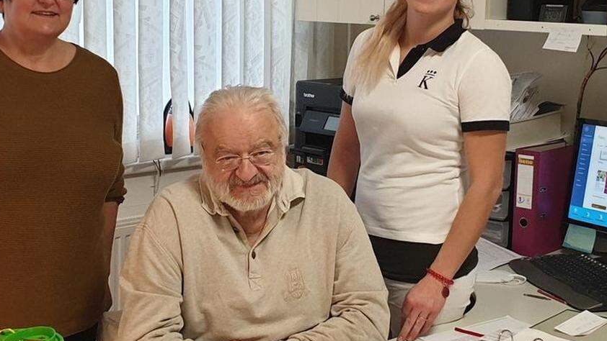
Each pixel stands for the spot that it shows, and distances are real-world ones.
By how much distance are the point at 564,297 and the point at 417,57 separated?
2.39 feet

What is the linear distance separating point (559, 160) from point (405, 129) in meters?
0.85

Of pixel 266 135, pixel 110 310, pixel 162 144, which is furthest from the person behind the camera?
pixel 162 144

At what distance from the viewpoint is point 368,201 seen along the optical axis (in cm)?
214

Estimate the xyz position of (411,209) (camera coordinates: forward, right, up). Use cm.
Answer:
(206, 24, -9)

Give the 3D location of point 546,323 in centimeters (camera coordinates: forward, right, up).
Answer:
(204, 53, -34)

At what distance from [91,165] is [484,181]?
2.82ft

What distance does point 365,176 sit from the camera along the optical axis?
84.6 inches

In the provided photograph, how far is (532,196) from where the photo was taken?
2.67 m

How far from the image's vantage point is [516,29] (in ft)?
8.52

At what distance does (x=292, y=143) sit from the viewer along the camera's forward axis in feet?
11.3

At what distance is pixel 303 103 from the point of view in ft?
10.5

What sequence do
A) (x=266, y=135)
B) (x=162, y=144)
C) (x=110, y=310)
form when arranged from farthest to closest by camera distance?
1. (x=162, y=144)
2. (x=110, y=310)
3. (x=266, y=135)

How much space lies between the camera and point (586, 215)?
8.74ft

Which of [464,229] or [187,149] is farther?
[187,149]

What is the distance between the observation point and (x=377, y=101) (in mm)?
2073

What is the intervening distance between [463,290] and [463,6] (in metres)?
0.65

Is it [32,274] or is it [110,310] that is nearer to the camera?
[32,274]

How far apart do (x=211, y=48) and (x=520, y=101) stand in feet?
3.36

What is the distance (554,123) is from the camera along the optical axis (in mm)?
2879

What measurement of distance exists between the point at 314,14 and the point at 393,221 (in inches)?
49.8

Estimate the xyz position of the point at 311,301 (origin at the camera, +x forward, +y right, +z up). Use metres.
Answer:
(1.85, 0.01, -0.26)

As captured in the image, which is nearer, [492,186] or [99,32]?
[492,186]
